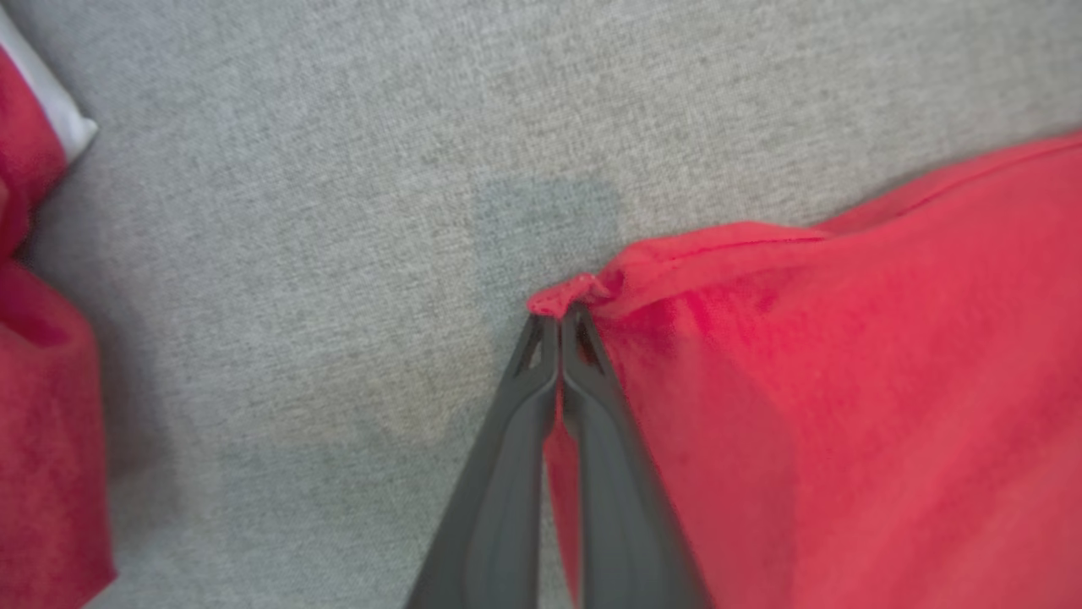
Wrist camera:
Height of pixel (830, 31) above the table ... 0.000 m
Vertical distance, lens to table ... 0.094 m
